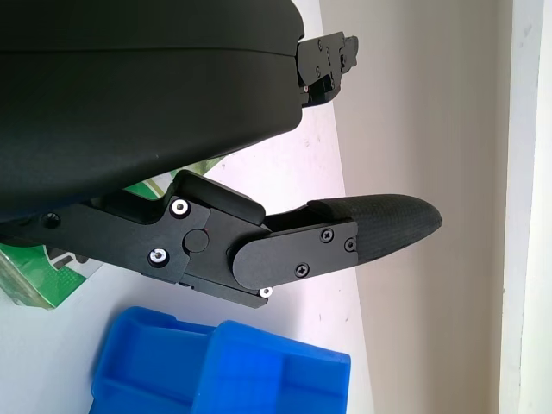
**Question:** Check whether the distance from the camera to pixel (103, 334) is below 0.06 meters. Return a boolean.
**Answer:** false

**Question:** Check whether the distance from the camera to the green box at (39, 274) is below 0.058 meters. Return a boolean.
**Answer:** false

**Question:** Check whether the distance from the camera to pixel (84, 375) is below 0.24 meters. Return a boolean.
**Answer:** true

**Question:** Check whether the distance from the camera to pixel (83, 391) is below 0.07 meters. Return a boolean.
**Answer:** false

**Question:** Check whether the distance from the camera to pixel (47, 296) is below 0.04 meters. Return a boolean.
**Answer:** false

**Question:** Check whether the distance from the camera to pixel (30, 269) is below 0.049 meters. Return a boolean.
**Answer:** false

